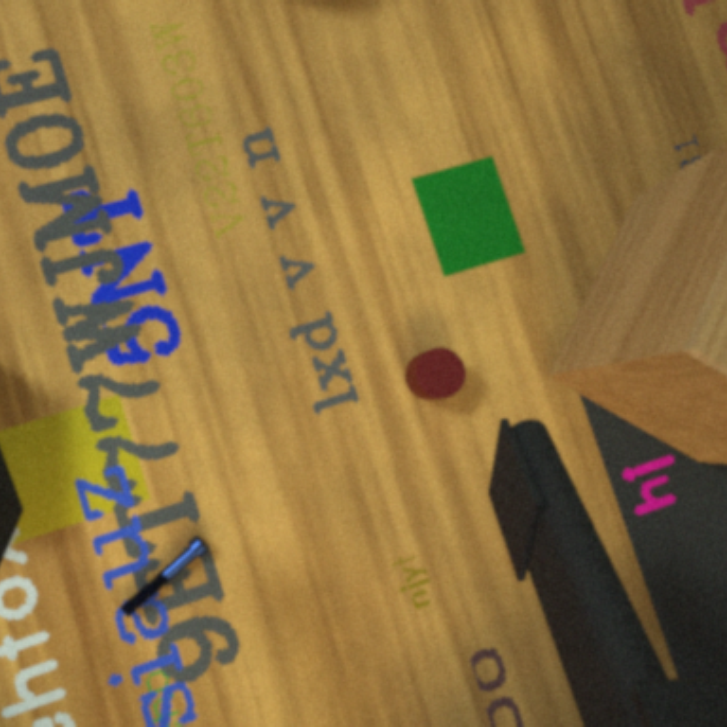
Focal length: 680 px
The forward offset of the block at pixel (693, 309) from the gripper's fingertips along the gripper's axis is 4.3 centimeters.
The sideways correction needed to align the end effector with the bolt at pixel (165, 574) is 2.8 centimeters left.
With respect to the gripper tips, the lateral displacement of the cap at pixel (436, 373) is 4.9 centimeters right.
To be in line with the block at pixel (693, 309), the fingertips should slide 9.8 centimeters right.
